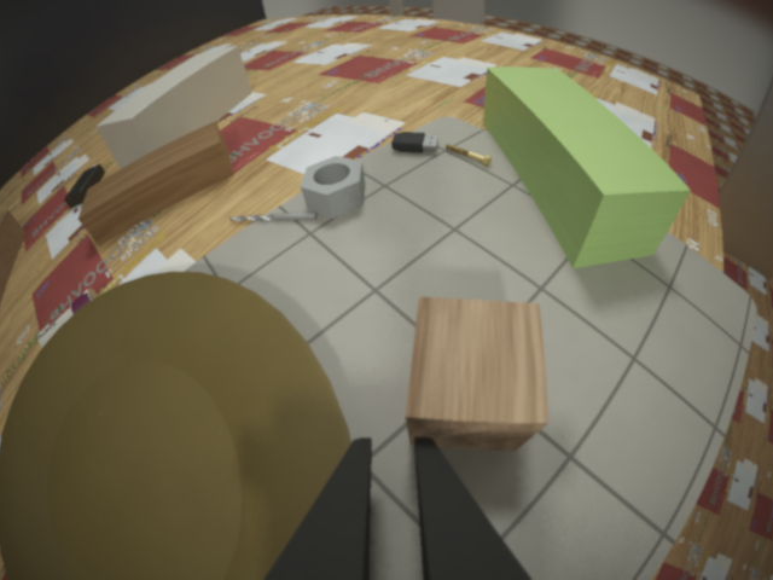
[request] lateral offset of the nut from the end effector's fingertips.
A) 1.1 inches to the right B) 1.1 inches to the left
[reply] B) 1.1 inches to the left
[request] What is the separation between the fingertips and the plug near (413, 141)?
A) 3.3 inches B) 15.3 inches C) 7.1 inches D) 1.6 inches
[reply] C) 7.1 inches
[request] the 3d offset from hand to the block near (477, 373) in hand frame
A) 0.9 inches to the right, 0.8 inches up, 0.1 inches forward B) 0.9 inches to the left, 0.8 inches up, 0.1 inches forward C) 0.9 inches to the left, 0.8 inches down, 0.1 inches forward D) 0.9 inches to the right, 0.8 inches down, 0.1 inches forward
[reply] A) 0.9 inches to the right, 0.8 inches up, 0.1 inches forward
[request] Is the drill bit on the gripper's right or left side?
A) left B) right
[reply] A) left
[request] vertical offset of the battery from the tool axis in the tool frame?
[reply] 0.3 inches up
